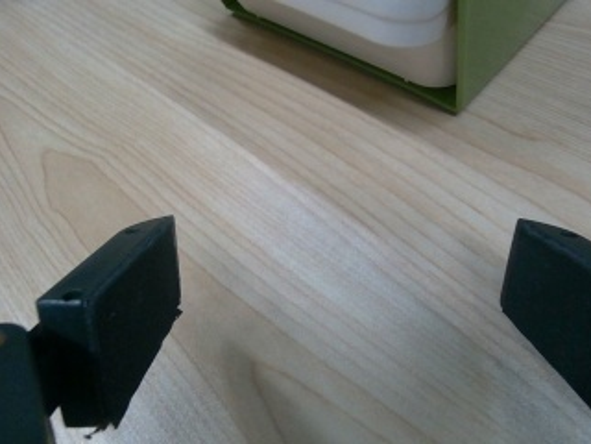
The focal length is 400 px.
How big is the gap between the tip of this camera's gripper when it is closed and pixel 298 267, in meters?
0.020

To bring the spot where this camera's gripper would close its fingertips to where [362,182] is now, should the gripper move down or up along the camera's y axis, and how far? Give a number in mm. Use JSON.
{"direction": "up", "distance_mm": 21}

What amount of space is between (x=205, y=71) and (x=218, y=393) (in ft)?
0.478

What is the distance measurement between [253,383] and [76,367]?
0.056 m

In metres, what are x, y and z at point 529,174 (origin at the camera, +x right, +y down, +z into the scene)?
(0.083, -0.017, 0.141)

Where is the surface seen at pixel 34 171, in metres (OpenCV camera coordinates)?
(-0.105, -0.021, 0.162)

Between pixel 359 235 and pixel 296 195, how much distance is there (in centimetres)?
2.8

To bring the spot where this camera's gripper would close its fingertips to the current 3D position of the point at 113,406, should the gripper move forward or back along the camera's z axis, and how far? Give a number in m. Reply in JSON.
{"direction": "back", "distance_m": 0.046}

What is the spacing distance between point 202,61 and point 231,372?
149 mm

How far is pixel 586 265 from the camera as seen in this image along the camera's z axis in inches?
2.72

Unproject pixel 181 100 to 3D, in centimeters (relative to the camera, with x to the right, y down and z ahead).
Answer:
(-5.1, -5.4, 18.0)

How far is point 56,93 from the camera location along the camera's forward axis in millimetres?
190

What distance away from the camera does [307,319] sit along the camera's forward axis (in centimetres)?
11.8

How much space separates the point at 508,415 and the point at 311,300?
59 millimetres

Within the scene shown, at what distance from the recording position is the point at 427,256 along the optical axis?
0.126m

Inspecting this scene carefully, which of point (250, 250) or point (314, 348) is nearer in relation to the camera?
point (314, 348)

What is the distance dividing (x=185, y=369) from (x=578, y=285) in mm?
96

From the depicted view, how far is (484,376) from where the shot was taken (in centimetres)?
10.5

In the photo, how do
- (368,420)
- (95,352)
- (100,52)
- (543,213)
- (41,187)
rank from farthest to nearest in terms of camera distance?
(100,52) → (41,187) → (543,213) → (368,420) → (95,352)

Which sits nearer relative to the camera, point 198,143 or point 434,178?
point 434,178

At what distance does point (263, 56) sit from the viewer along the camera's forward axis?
0.194 meters

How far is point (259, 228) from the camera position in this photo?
0.452 feet

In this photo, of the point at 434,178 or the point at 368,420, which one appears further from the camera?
the point at 434,178

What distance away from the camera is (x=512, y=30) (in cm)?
15.3

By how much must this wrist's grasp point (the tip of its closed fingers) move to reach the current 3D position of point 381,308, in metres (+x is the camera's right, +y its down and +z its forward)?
(0.015, 0.019, 0.006)

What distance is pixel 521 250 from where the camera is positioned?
8.4 centimetres

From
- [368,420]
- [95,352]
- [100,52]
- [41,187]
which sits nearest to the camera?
[95,352]
